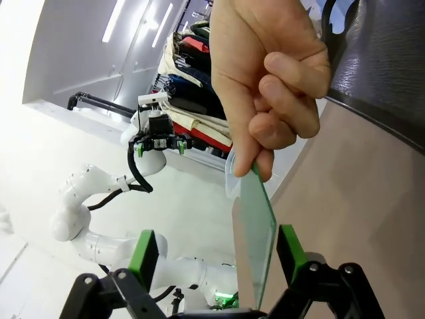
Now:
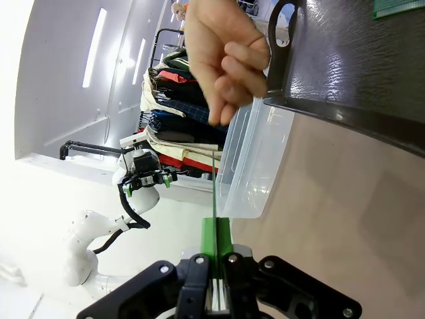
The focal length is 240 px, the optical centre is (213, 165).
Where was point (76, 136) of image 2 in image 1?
[86, 89]
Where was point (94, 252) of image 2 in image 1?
[89, 209]
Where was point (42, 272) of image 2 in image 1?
[31, 220]
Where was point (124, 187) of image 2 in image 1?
[135, 145]
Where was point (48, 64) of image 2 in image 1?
[71, 13]
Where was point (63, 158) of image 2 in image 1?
[71, 108]
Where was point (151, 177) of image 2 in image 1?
[164, 140]
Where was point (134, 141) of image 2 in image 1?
[153, 100]
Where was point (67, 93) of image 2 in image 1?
[85, 45]
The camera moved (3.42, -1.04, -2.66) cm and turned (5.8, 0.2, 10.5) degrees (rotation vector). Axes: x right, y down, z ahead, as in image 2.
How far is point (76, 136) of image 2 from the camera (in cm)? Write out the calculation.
Same point in image 1: (86, 89)
Lens distortion: too large to triangulate
Depth by eye ≈ 279.2 cm
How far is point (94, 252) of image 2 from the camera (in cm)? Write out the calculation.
Same point in image 1: (89, 209)
Lens distortion: too large to triangulate
Depth by eye ≈ 83.8 cm
